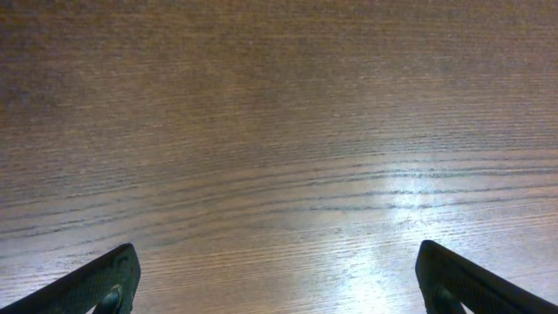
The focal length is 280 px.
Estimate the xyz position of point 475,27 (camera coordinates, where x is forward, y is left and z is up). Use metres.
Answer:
(0.156, -0.109, 0.072)

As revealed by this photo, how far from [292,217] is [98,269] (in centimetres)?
10.9

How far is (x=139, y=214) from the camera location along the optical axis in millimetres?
150

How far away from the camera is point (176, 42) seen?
130 millimetres

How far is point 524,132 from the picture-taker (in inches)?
7.19

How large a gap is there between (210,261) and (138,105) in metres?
0.095

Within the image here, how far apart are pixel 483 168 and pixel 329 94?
12.0cm

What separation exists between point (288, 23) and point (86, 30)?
90 millimetres

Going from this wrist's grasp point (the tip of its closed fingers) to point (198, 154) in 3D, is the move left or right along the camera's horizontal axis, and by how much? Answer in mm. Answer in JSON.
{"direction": "left", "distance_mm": 41}

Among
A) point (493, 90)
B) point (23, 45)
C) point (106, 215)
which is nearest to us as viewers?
point (23, 45)

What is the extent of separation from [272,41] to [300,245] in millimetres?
118

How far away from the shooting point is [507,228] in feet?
0.670

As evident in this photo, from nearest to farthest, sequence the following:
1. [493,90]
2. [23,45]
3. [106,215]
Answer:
1. [23,45]
2. [106,215]
3. [493,90]

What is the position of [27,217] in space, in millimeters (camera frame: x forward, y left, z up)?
(139, 126, -30)

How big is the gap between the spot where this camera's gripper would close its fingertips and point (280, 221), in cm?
7.2

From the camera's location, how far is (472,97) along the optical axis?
0.551 feet

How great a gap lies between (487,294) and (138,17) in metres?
0.157

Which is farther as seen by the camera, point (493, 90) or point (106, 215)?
point (493, 90)

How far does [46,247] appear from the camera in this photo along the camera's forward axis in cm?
14.5

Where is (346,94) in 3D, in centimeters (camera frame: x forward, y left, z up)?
(15.3, -3.6, 3.4)

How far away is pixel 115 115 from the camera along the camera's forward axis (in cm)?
13.4

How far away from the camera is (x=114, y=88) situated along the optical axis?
0.131 metres

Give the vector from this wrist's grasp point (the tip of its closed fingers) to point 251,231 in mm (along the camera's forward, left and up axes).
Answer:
(70, 16, -9)

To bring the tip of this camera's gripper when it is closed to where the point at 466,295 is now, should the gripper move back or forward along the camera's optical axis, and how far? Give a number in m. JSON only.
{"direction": "back", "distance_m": 0.024}

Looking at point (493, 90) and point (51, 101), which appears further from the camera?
point (493, 90)

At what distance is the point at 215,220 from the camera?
0.159 meters

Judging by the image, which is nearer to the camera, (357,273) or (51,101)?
(51,101)
